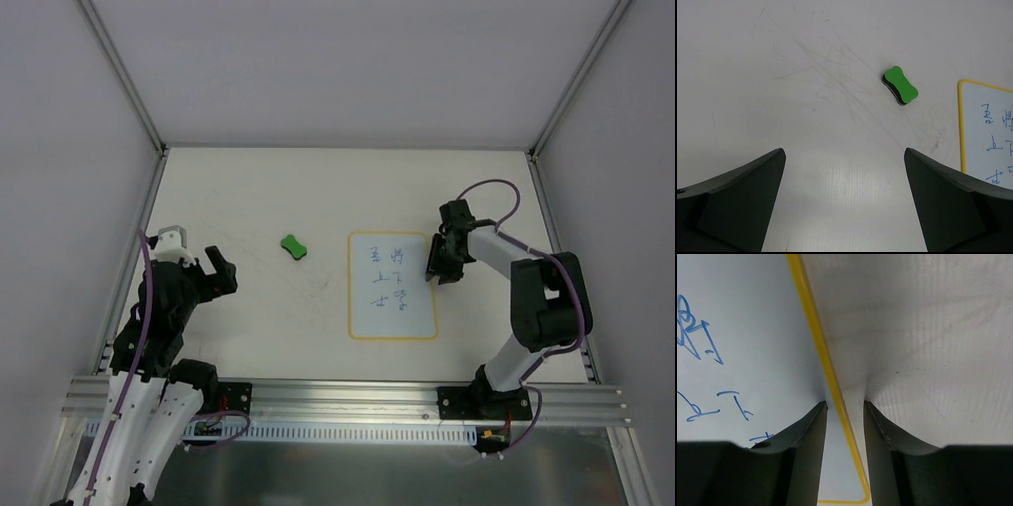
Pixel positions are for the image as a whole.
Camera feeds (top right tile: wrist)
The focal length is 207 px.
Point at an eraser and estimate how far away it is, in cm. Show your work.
Pixel: (900, 86)
Endpoints: (887, 70), (910, 100)
Size in the image = √((910 - 887)² + (100 - 70)²) = 38 px
Actual size ≈ 7.1 cm
Distance = focal length · actual size / size in the image = 207 · 7.1 / 38 = 38.7 cm
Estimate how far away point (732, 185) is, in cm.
8.3
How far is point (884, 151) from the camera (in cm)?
36.0
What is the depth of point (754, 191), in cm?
10.3
